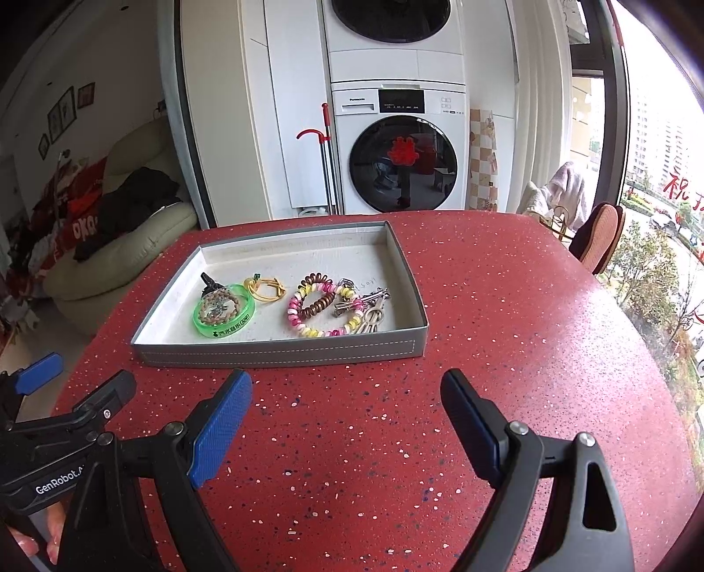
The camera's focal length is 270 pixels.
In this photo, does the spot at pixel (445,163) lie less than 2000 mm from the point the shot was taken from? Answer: Yes.
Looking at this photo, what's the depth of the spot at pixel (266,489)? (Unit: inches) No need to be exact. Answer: Around 6 in.
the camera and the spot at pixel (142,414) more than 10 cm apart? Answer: Yes.
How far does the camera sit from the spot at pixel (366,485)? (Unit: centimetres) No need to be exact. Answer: Around 15 cm.
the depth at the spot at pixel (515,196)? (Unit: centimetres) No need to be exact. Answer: Around 99 cm.
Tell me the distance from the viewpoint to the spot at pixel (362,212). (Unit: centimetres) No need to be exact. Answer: Around 126 cm.
